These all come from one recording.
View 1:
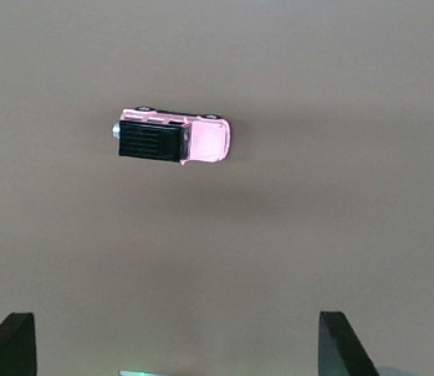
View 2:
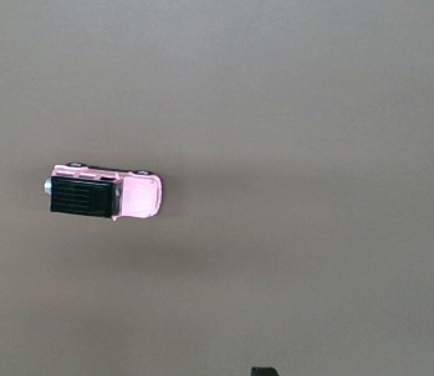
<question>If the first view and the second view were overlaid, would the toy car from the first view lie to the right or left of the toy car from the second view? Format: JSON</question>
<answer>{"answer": "right"}</answer>
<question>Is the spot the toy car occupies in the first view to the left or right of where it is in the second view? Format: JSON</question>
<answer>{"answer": "right"}</answer>
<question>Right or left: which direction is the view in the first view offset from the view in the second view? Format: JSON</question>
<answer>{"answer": "left"}</answer>
